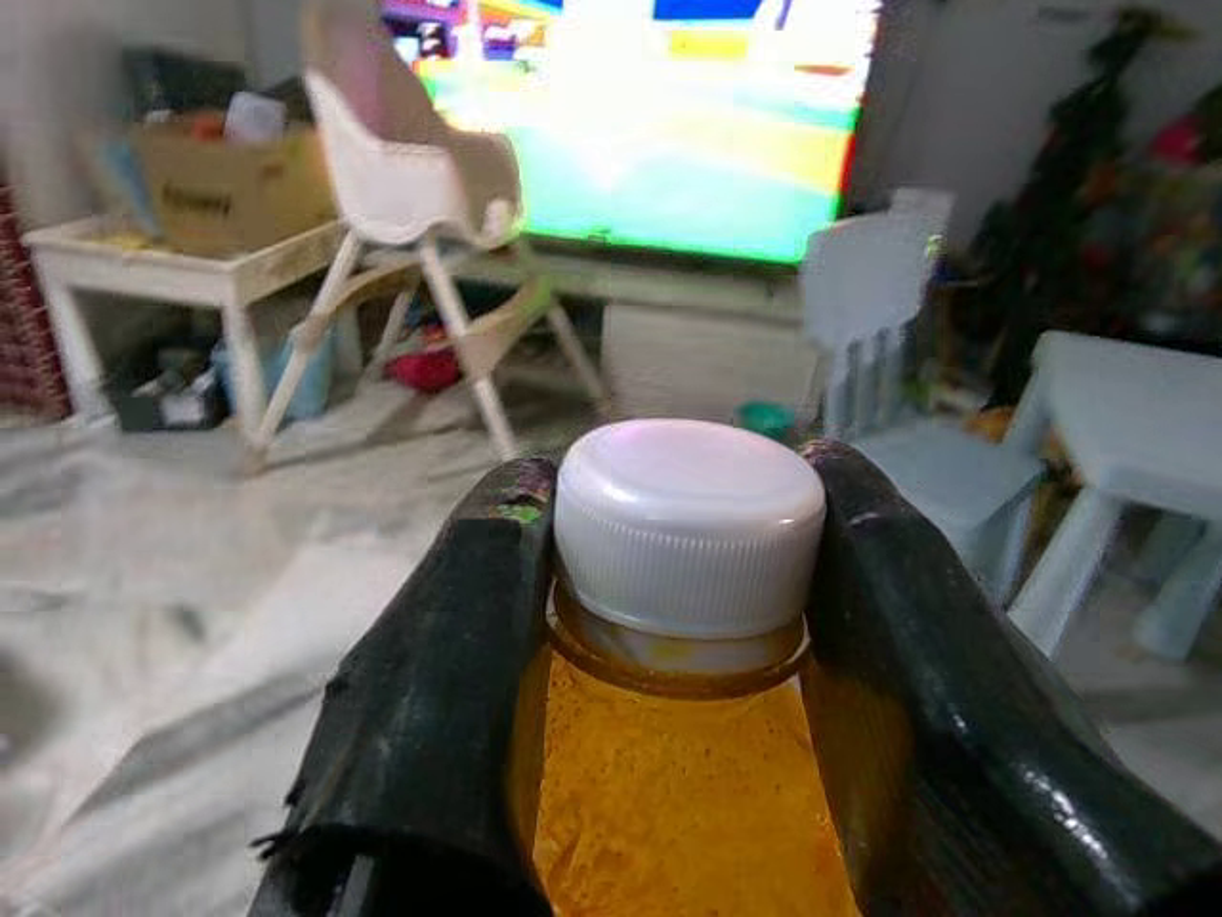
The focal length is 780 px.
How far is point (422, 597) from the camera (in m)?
0.066
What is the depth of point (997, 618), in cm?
6.4
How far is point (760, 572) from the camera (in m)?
0.074
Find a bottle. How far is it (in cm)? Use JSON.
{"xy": [680, 793], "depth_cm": 8.3}
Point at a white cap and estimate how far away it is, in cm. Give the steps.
Location: (690, 520)
Edge pixels: (557, 515), (817, 543)
Size in pixels = sqrt((817 - 557)^2 + (543 - 515)^2) = 262 px
Actual size: about 2.6 cm
Distance from the camera = focal length * actual size / size in pixels = 780 * 2.6 / 262 = 7.7 cm
